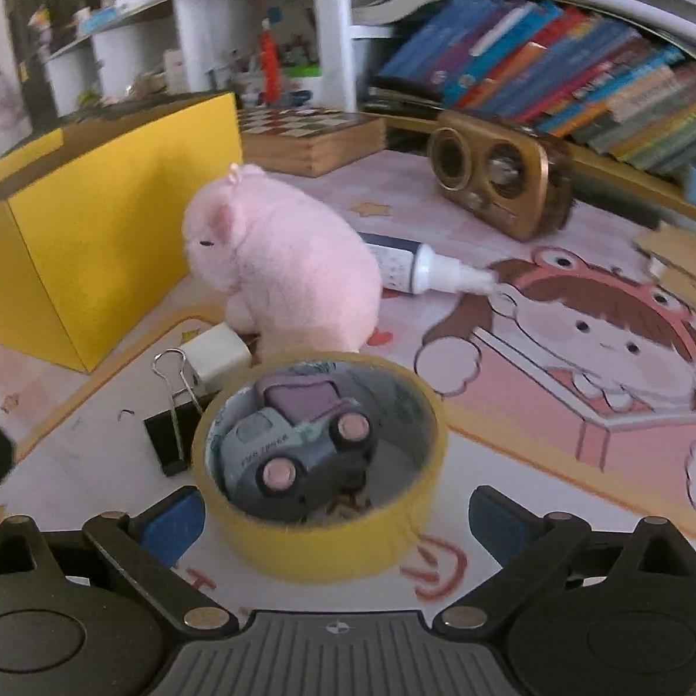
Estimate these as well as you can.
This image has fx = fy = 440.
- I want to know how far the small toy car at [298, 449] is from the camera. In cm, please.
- about 14.4 cm
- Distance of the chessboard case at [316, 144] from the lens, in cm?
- about 40.9 cm
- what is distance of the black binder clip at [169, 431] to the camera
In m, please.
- about 0.185 m
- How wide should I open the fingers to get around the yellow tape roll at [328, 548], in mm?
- about 82 mm
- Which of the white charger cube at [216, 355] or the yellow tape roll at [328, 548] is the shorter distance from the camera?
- the yellow tape roll
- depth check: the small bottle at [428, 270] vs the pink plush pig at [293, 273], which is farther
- the small bottle
